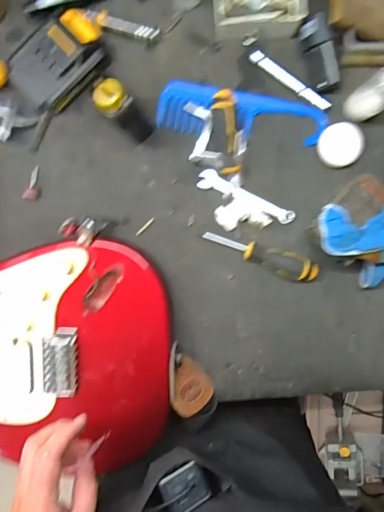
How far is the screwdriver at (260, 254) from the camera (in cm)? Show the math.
Edges: (207, 232), (316, 278)
Actual size across the view ≈ 15.9 cm
Apparent size = √((316 - 207)² + (278 - 232)²) = 118 px
Focal length ≈ 380 px
Depth = focal length · actual size / apparent size = 380 · 15.9 / 118 = 51.2 cm
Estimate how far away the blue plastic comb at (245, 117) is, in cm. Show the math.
Edges: (158, 98), (326, 128)
Actual size across the view ≈ 22.5 cm
Apparent size = √((326 - 158)² + (128 - 98)²) = 171 px
Depth = focal length · actual size / apparent size = 380 · 22.5 / 171 = 50.0 cm
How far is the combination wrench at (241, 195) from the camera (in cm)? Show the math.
Edges: (199, 175), (295, 217)
Actual size across the view ≈ 14.1 cm
Apparent size = √((295 - 199)² + (217 - 175)²) = 105 px
Depth = focal length · actual size / apparent size = 380 · 14.1 / 105 = 51.0 cm
